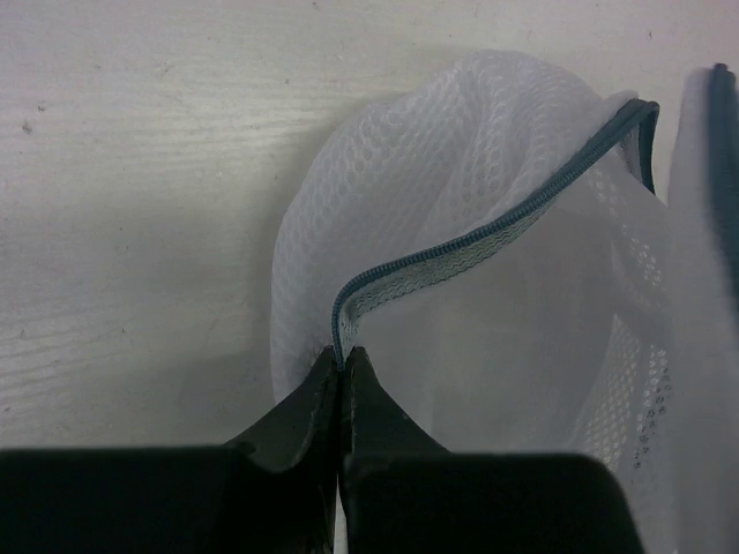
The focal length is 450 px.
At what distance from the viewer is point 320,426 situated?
8.4 cm

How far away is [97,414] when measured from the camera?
0.138 m

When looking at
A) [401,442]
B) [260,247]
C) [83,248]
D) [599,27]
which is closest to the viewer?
[401,442]

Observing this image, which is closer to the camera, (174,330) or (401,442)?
(401,442)

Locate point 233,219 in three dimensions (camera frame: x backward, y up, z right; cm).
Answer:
(-14.7, 2.0, -4.7)

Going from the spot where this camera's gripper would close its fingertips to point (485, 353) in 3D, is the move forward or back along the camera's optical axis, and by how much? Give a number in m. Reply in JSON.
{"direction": "forward", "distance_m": 0.050}

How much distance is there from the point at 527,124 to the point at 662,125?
115 millimetres

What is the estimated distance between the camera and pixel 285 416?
9.0 cm

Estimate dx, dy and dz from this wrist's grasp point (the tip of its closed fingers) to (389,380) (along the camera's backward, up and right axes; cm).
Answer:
(-3.1, -1.5, 1.3)

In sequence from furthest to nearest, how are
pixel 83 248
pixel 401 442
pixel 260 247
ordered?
1. pixel 260 247
2. pixel 83 248
3. pixel 401 442

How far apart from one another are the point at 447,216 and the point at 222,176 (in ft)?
0.264

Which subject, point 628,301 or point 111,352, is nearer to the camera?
point 111,352

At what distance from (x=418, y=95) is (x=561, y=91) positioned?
62 millimetres

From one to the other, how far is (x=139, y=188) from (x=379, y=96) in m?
0.087

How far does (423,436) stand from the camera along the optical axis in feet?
0.257

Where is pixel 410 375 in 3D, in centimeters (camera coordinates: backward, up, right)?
(-18.4, -3.9, 1.4)

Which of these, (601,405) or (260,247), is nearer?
(260,247)

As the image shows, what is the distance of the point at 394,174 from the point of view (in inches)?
6.34

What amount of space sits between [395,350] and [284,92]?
0.102 m

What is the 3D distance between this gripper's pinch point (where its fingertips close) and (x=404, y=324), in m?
0.037

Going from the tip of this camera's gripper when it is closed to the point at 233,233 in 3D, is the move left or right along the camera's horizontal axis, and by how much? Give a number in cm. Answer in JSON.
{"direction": "left", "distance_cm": 3.9}

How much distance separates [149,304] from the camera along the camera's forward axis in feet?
0.458

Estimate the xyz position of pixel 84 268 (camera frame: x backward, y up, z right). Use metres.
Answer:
(-0.130, 0.004, -0.086)

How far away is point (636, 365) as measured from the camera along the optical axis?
8.44 inches

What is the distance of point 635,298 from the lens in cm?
21.0

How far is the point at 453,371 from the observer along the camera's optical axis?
0.632ft

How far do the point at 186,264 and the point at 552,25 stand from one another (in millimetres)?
178
